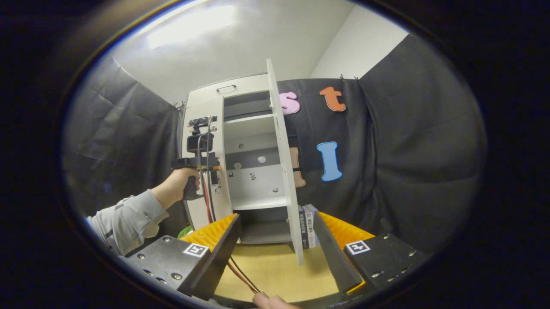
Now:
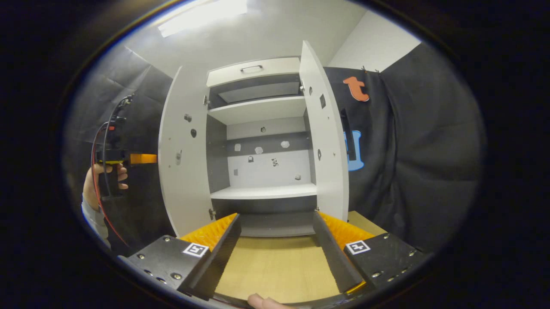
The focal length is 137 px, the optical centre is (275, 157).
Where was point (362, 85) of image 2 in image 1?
[338, 94]
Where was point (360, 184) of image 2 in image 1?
[340, 193]
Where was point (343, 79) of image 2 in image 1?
[320, 90]
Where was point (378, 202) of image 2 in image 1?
[361, 208]
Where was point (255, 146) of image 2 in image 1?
[235, 161]
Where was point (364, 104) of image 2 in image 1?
[341, 113]
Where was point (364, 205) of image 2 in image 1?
[346, 213]
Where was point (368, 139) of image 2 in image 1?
[346, 149]
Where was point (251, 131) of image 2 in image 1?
[230, 148]
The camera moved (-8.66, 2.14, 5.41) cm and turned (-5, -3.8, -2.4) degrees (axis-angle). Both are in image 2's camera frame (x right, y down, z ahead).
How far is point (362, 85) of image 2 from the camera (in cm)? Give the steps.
In image 1: (338, 94)
Lens distortion: too large to triangulate
Depth by eye ~ 79.9 cm
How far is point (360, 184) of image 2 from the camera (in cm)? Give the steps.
In image 1: (340, 193)
Lens distortion: too large to triangulate
Depth by eye ~ 84.7 cm
